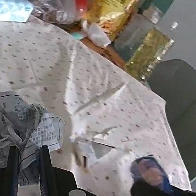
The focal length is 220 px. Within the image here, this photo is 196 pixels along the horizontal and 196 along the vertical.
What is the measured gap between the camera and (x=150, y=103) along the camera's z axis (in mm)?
638

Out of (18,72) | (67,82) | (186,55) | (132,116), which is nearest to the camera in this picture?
(18,72)

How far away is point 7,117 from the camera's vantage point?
122mm

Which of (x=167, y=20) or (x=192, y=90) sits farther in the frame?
(x=167, y=20)

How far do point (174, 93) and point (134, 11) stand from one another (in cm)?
36.9

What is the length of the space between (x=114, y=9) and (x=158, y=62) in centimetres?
27.7

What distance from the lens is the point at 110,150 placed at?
1.084 feet

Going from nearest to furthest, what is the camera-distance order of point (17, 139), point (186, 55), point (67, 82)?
point (17, 139) < point (67, 82) < point (186, 55)

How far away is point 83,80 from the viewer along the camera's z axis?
461 mm

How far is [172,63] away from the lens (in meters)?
0.938

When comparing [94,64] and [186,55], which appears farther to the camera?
[186,55]

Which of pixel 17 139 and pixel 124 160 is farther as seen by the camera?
pixel 124 160

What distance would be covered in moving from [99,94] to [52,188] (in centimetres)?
38.0

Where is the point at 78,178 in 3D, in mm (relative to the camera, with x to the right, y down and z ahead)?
(-19, 92, 247)

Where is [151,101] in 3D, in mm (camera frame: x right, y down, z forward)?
(163, 11, 657)

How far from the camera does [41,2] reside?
0.595 metres

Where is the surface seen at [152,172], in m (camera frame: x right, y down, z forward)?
(0.060, 0.074, 0.219)

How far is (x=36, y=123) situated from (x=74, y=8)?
64.2cm

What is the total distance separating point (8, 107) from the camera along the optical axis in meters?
0.128

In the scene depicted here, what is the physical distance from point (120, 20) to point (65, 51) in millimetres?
435

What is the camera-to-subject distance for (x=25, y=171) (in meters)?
0.111

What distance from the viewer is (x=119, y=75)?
628 mm

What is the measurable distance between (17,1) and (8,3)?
34 millimetres
